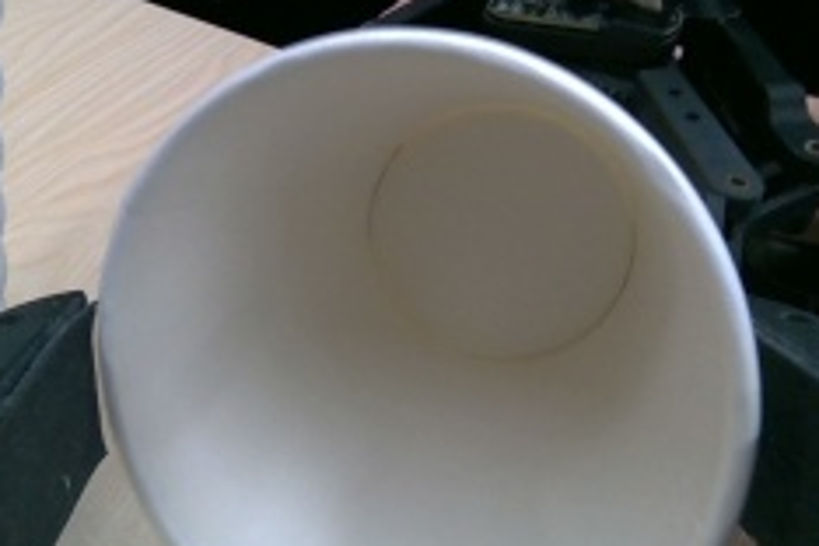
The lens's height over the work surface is 18.7 centimetres.
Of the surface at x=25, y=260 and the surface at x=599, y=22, the surface at x=25, y=260 is lower.
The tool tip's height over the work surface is 12.0 centimetres.
